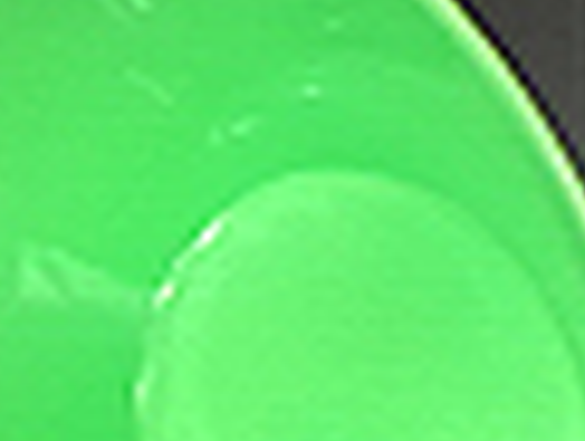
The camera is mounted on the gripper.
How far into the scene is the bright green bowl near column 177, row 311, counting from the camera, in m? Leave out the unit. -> 0.195
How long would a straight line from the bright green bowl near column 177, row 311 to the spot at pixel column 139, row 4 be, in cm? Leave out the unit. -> 6.3
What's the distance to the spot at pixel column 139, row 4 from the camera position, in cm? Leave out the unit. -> 17.9
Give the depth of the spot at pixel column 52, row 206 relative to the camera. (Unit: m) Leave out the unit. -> 0.198
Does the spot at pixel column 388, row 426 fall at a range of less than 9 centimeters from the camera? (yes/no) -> No.
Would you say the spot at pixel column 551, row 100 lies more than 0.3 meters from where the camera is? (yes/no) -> Yes.
